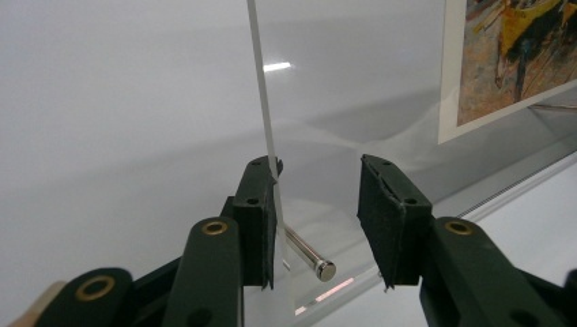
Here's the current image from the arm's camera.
(1) Compute the depth of point (471, 314) in camera coordinates. Answer in cm.
Solution: Around 5.3 centimetres
(2) Please compute the straight-line distance between point (471, 314) and point (158, 279). Answer in cm.
Solution: Around 6.5 centimetres
(3) Which has the larger distance to the camera, point (504, 294) or point (421, 243)?
Solution: Point (421, 243)
(4) Estimate, in the real 3D scene, the distance from point (256, 211) to point (504, 294). Answer in cm.
Solution: Around 5.5 centimetres
